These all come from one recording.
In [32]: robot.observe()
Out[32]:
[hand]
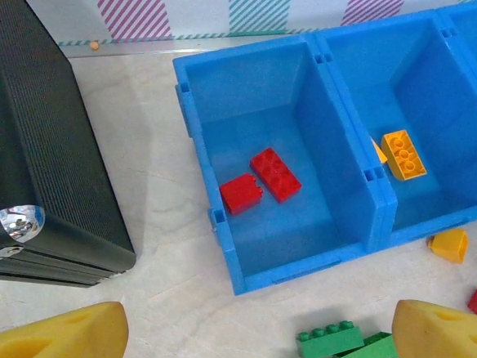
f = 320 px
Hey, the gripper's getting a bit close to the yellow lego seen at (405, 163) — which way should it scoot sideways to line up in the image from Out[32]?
right
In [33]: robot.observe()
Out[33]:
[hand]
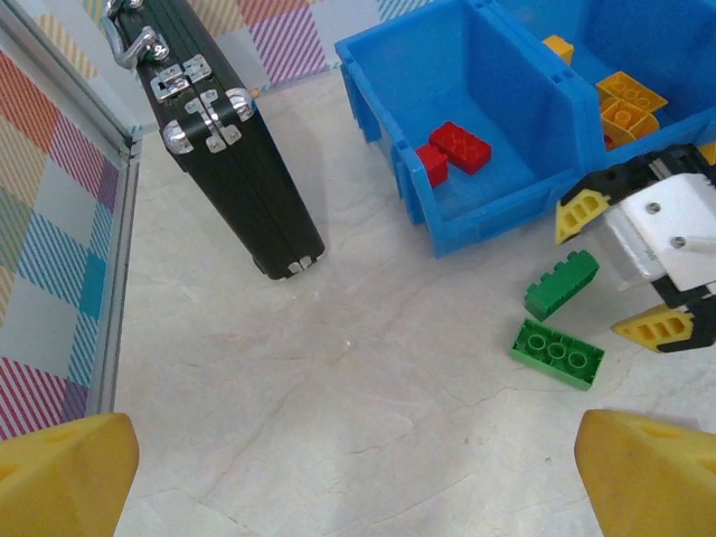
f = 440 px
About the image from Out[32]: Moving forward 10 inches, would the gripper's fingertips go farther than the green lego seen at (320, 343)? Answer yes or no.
yes
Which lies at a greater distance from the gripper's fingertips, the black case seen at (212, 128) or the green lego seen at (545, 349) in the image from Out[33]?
green lego
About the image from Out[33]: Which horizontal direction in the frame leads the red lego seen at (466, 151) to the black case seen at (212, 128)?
left
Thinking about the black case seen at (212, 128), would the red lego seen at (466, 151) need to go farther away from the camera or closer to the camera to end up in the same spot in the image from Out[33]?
closer
